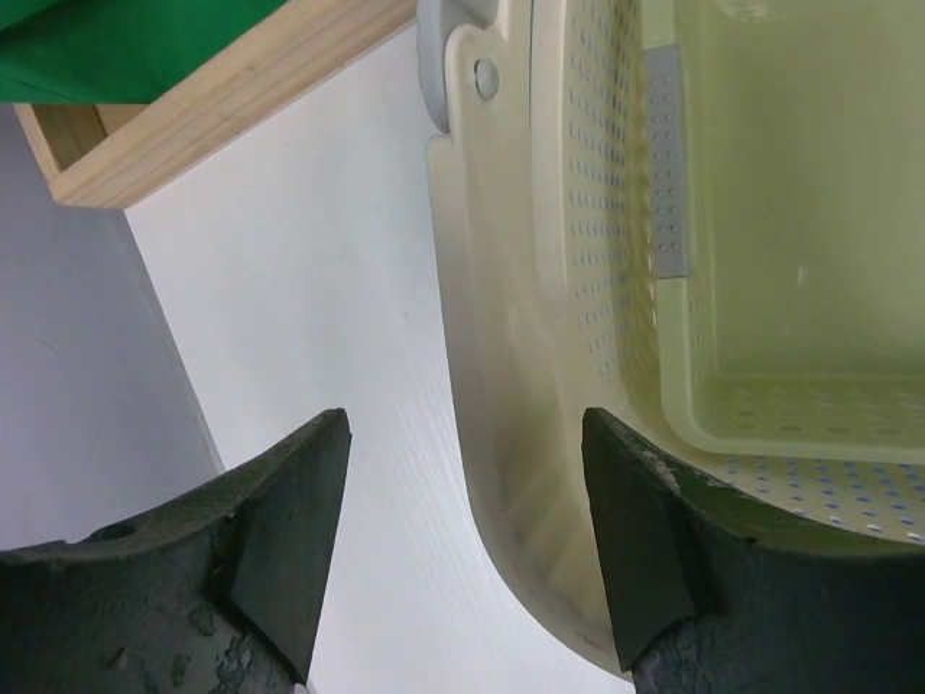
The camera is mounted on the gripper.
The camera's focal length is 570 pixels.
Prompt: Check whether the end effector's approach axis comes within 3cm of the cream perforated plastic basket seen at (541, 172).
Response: No

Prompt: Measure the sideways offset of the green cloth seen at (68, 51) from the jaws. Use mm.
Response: Left: 211mm

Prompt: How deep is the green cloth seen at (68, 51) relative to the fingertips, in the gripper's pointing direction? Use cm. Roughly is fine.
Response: 23cm

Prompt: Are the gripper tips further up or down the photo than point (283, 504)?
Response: Up

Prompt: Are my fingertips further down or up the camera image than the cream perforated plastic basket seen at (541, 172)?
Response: Down

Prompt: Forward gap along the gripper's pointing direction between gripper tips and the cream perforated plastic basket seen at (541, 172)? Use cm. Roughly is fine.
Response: 5cm

